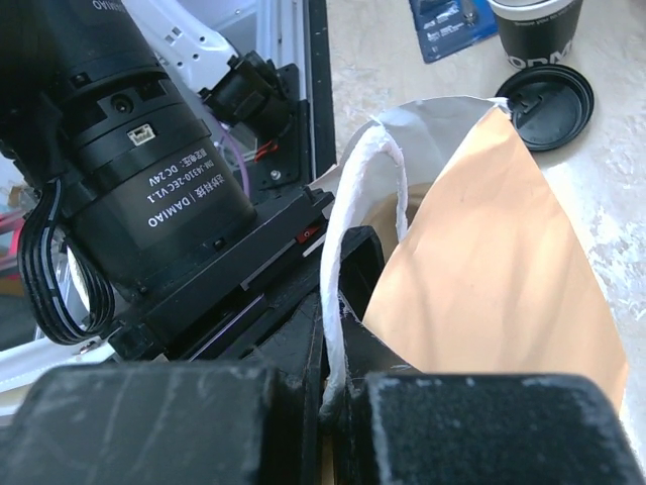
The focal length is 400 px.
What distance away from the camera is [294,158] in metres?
0.545

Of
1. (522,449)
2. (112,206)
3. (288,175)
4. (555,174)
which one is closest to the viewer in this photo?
(522,449)

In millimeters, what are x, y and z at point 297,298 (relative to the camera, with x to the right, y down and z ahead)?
(-11, 16, 130)

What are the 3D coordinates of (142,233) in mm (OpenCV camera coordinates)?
(-56, -4, 118)

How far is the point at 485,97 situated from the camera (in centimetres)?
45.2

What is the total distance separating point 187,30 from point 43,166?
0.353 meters

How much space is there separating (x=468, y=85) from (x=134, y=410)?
51.2 centimetres

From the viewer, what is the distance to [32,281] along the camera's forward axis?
10.9 centimetres

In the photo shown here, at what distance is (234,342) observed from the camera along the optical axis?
0.119 meters

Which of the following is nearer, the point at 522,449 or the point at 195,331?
the point at 522,449

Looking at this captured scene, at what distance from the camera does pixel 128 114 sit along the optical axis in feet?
0.372

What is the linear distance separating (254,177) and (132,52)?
456 mm

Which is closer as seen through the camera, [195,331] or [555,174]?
[195,331]

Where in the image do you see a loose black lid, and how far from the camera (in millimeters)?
[550,96], 405 millimeters

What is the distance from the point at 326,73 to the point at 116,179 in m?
0.524

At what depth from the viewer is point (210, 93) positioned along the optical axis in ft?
1.475

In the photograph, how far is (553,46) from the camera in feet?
1.270

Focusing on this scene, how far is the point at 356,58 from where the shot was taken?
1.829 ft
